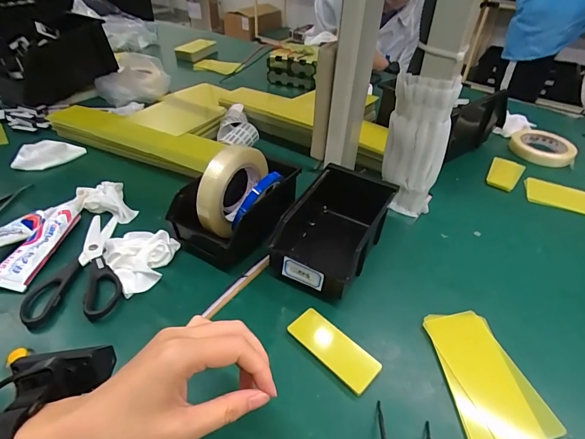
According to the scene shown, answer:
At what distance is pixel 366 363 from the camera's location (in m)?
0.36

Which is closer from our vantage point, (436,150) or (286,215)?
(286,215)

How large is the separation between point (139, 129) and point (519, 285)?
653 millimetres

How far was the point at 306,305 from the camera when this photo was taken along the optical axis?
40.9 centimetres

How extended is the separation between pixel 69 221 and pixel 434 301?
19.05 inches

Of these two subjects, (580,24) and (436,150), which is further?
(580,24)

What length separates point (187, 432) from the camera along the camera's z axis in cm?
22.3

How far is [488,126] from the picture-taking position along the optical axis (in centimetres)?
71.4

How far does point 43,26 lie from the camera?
0.83 metres

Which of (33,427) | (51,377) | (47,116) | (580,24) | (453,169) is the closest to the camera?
(33,427)

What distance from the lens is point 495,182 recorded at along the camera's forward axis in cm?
62.1

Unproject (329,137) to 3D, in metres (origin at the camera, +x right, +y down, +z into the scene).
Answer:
(0.055, -0.122, 0.543)

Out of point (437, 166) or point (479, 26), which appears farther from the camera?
point (479, 26)

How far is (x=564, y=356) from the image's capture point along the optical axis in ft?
1.29

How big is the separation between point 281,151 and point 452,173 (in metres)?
0.32

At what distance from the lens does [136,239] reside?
1.508 feet

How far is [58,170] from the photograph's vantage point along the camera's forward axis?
63.6cm

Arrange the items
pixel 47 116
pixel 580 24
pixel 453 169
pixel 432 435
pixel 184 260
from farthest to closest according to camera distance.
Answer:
pixel 580 24
pixel 47 116
pixel 453 169
pixel 184 260
pixel 432 435

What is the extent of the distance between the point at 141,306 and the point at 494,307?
0.41 metres

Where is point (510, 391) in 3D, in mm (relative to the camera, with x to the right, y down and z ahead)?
(210, 166, 353)

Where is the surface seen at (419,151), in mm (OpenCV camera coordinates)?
(168, -90, 485)

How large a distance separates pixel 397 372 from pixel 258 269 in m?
0.20

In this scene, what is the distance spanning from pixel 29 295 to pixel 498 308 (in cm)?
54.2
